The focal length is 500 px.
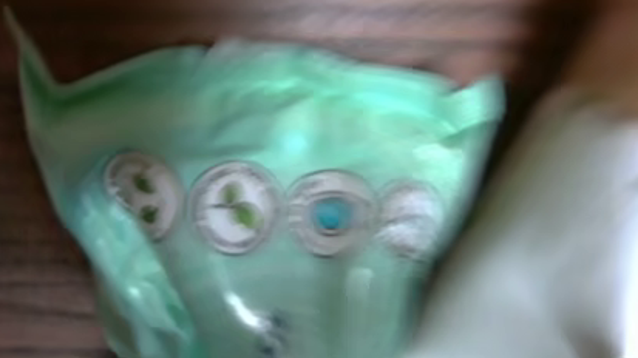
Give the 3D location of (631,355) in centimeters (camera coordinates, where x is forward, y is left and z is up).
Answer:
(8.4, -5.7, -3.2)

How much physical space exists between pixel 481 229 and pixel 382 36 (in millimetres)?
44

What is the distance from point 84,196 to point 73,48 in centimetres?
2.9

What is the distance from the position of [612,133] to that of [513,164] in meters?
0.018

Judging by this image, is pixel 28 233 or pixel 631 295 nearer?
pixel 631 295

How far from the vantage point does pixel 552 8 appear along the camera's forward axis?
0.108m

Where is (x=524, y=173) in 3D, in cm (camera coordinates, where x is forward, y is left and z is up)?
(9.0, -3.8, 0.1)

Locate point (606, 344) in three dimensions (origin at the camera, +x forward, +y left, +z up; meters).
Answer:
(0.084, -0.052, -0.030)

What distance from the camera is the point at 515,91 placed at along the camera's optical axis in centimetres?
11.3

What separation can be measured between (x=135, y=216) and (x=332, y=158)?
34mm

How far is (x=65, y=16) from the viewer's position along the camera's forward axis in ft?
0.306

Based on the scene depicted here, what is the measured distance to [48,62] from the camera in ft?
0.313

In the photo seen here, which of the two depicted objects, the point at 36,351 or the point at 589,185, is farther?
the point at 36,351

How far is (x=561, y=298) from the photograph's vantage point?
0.284 feet

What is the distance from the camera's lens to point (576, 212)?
84 millimetres

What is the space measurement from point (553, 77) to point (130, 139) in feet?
0.299

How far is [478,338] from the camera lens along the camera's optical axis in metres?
0.091

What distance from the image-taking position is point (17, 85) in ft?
0.314

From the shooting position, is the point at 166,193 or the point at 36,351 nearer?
the point at 166,193

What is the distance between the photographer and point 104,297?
109 mm
